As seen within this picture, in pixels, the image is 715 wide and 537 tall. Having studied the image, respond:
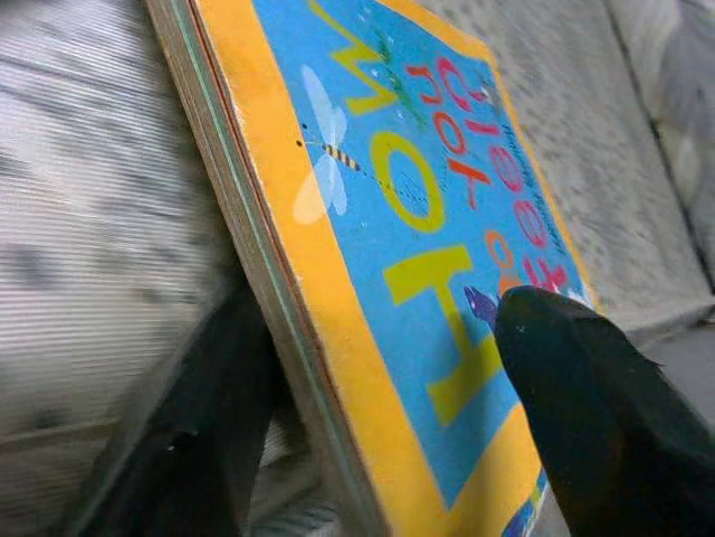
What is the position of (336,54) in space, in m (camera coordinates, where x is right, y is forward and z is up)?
(-0.006, 0.113, 0.053)

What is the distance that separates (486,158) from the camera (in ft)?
0.548

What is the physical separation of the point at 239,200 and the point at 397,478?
57mm

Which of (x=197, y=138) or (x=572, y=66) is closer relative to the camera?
(x=197, y=138)

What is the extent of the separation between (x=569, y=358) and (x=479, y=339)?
0.043 meters

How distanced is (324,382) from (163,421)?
1.01 inches

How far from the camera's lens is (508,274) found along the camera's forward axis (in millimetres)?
144

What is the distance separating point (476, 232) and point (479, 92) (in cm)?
8.3

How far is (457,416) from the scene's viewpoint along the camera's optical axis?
0.326 feet

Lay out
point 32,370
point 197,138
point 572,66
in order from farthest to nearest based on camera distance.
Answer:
point 572,66 > point 197,138 > point 32,370

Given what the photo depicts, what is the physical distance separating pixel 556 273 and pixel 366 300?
0.404ft

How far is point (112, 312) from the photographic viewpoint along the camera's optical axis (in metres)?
0.077

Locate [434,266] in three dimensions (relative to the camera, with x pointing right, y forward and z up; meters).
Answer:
(0.018, 0.113, 0.000)

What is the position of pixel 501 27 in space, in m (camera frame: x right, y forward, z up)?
(0.082, 0.263, 0.140)

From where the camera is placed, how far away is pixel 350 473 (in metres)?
0.075

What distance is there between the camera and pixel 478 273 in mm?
129

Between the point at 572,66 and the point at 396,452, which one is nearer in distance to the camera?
the point at 396,452

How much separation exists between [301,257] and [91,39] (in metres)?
0.059

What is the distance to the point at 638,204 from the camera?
0.396m

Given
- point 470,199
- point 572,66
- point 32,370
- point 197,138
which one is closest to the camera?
point 32,370

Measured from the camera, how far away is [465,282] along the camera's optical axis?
0.122m

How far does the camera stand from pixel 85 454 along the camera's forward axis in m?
0.069

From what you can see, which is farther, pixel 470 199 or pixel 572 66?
pixel 572 66
